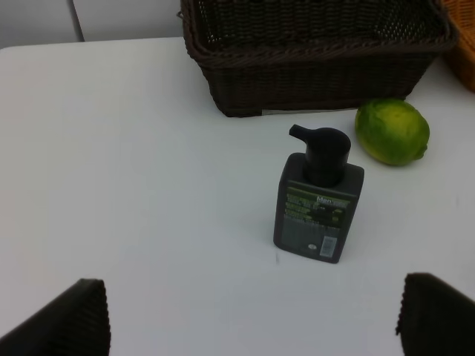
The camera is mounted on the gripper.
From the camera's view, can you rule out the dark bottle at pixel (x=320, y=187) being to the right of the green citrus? yes
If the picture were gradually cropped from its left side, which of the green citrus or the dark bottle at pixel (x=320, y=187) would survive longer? the green citrus
